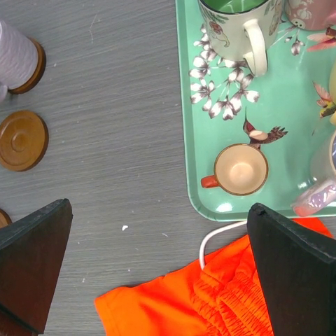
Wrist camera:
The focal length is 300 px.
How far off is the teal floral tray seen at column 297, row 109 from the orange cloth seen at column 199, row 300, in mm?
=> 283
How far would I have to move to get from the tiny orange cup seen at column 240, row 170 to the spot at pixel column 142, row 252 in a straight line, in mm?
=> 193
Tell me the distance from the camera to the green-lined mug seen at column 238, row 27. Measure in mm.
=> 363
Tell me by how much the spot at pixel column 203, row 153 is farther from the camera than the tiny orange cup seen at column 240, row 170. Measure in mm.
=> 69
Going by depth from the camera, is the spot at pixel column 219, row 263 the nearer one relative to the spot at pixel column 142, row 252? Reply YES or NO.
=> YES.
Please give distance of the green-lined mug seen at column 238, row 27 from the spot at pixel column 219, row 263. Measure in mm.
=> 291
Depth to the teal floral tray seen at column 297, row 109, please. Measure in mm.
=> 416
